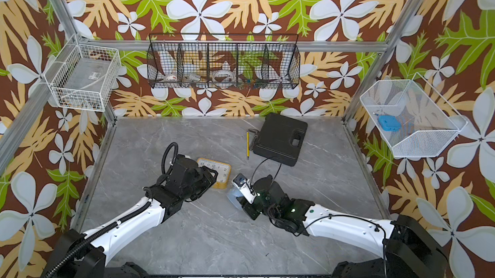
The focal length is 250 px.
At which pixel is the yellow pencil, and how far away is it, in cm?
(248, 137), 115.2 cm
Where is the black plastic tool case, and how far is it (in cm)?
(279, 138), 106.9 cm
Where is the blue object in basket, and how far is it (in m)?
(388, 122), 0.849 m
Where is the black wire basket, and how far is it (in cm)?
(209, 60), 98.2 cm
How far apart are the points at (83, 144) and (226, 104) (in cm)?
66.4
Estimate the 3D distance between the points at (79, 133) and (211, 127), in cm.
57.0
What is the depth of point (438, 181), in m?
0.739
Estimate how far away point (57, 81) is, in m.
0.786
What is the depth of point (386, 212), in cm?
97.6
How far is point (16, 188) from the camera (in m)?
0.669
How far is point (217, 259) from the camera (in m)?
0.822
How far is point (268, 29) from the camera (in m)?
0.917
